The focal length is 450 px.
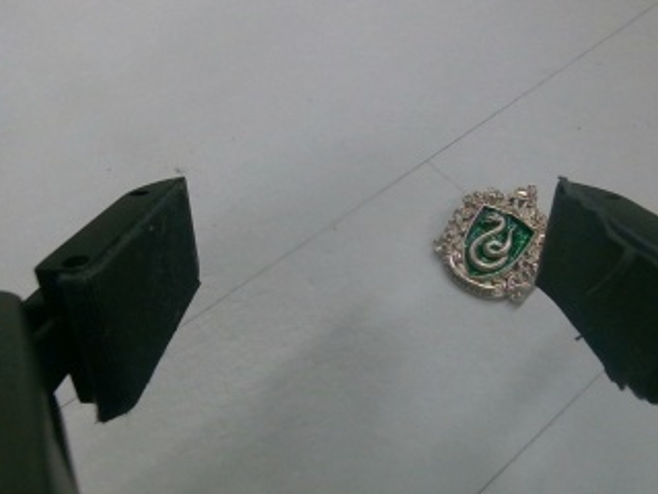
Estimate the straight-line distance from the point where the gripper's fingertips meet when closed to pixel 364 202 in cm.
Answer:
6.4

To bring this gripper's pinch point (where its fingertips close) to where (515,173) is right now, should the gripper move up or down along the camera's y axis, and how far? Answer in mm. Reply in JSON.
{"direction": "up", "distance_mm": 23}

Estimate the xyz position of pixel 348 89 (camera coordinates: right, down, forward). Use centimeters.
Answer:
(0.9, -7.2, 20.4)

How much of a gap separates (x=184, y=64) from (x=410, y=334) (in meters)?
0.18

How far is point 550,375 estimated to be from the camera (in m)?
0.13

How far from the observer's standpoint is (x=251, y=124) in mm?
199

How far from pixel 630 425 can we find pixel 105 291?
135 millimetres

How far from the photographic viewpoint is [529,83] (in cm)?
19.3

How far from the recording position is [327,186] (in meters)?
0.18

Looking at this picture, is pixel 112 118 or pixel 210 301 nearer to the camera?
pixel 210 301

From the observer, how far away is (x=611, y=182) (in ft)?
0.53

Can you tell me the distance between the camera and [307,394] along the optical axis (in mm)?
135

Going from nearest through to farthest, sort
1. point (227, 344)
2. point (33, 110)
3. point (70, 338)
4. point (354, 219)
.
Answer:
point (70, 338), point (227, 344), point (354, 219), point (33, 110)

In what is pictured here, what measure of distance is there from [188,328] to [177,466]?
0.04 m

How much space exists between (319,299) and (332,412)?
37 mm

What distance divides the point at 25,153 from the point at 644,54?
0.28 meters

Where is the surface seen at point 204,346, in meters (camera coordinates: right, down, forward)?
(-0.040, 0.032, 0.146)

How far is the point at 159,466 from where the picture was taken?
0.421 ft

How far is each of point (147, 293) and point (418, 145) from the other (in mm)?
132

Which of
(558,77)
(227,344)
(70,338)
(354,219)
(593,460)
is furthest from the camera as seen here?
(558,77)

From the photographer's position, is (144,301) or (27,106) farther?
(27,106)

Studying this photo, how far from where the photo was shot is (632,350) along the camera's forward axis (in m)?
0.07

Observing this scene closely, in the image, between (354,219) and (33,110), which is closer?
(354,219)

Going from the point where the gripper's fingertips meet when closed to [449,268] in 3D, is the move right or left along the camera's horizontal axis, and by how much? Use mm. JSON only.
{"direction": "right", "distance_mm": 33}

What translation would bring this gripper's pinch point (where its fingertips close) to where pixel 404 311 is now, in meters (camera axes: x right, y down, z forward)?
(0.017, 0.026, 0.037)

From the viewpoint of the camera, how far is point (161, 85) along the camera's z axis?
221mm

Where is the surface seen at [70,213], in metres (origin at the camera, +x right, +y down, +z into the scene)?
(-0.105, -0.014, 0.184)
